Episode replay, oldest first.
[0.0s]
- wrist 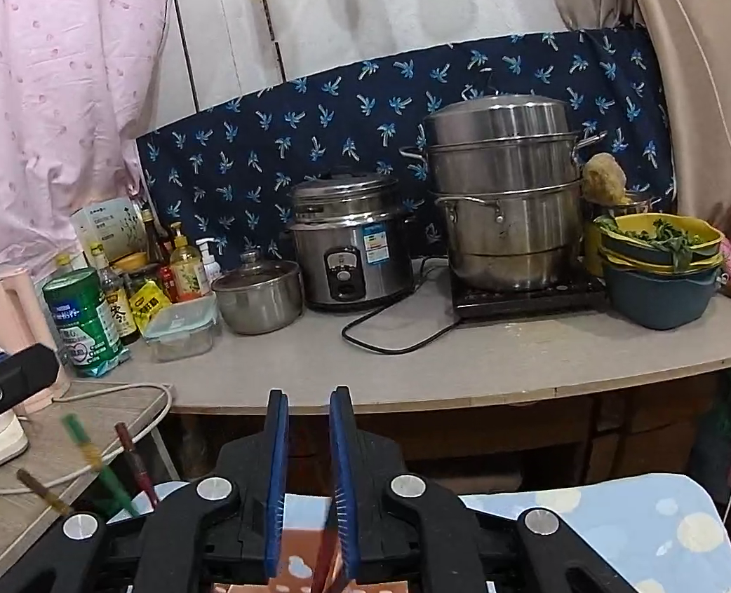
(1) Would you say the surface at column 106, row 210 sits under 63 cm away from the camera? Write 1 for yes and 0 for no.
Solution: 0
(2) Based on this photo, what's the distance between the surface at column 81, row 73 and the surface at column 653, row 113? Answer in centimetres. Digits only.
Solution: 139.7
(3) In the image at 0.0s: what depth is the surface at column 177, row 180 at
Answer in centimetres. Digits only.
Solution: 114.8
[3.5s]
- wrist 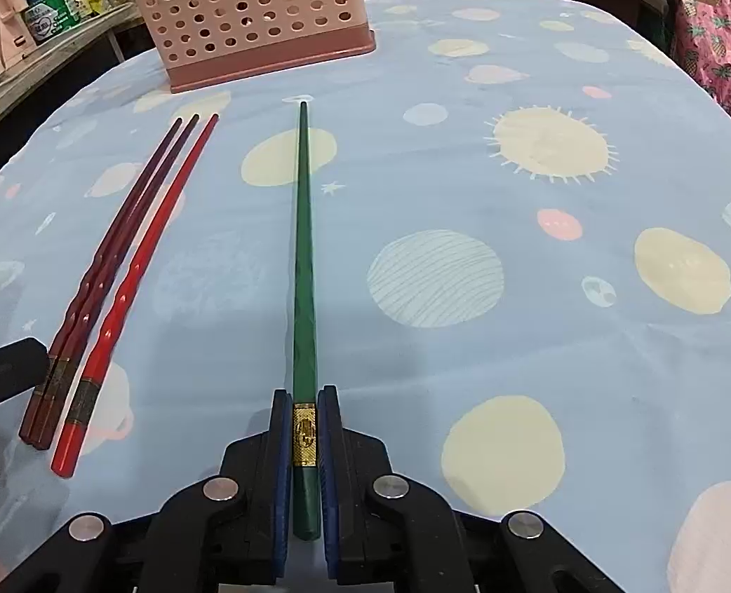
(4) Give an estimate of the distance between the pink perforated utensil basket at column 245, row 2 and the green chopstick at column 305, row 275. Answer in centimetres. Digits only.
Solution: 25.7
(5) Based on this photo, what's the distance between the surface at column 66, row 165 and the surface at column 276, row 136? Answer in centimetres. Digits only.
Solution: 19.7
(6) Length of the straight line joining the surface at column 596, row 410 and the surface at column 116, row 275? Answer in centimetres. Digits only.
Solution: 20.5
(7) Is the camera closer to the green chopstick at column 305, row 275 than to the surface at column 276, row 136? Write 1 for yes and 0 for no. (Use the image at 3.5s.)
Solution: 1
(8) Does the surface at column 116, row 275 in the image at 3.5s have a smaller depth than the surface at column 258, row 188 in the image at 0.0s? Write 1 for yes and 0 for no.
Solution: 1
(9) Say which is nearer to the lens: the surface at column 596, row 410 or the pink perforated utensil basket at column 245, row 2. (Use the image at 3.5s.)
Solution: surface at column 596, row 410
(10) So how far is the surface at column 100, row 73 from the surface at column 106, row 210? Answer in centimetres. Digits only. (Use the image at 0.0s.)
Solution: 38.3
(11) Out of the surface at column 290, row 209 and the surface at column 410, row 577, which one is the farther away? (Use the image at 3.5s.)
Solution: surface at column 290, row 209
